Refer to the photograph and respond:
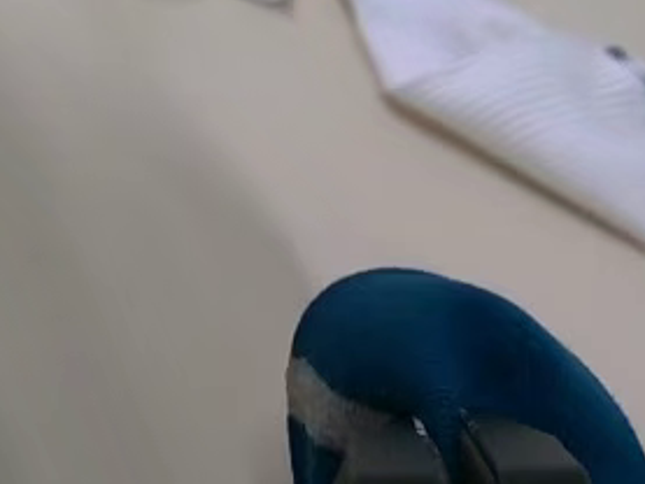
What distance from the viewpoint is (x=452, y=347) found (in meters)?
0.103

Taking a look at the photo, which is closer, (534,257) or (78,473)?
(78,473)

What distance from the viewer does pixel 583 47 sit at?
319 millimetres

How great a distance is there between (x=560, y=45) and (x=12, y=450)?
23.5cm

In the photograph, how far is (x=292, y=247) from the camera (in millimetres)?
205

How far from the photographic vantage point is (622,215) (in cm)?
26.5

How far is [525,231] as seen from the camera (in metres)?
0.247

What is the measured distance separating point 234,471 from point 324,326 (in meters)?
0.056

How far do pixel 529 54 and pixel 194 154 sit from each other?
13.6cm

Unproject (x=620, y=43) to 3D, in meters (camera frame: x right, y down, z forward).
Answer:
(0.118, -0.078, 0.365)

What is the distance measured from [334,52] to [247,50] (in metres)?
0.030

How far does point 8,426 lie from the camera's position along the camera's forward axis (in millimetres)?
148

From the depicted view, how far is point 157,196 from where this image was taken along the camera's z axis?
0.202 m

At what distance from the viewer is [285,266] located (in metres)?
0.200

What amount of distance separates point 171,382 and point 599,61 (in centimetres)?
21.3

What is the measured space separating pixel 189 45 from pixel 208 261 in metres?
0.084

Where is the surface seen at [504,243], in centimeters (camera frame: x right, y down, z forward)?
(4.8, 0.1, 23.9)

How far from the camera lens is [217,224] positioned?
202mm

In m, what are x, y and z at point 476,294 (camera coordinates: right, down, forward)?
(0.019, 0.007, 0.111)
